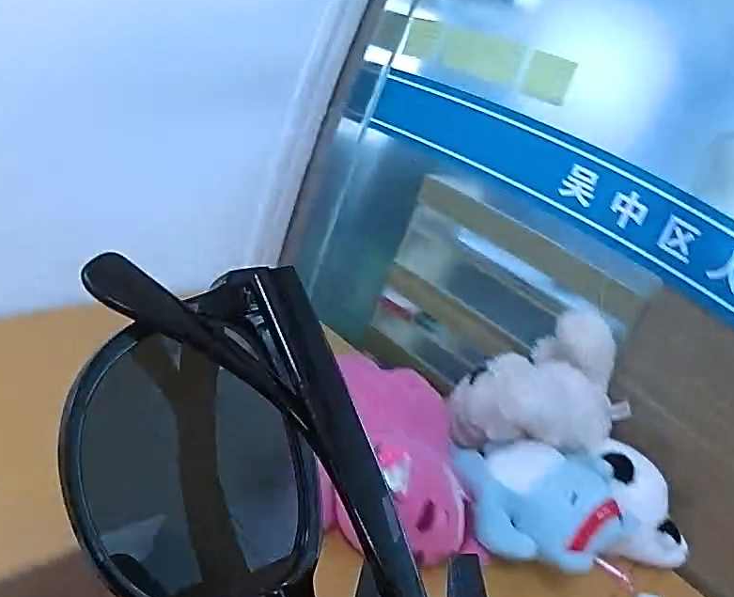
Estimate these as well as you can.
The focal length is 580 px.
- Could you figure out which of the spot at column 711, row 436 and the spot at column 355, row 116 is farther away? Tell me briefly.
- I think the spot at column 355, row 116.
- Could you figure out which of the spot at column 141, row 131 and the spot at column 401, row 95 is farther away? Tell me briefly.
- I think the spot at column 401, row 95.
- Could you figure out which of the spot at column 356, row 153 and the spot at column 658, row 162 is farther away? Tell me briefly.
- I think the spot at column 356, row 153.
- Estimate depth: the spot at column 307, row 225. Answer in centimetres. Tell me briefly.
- Looks like 105.8 centimeters.
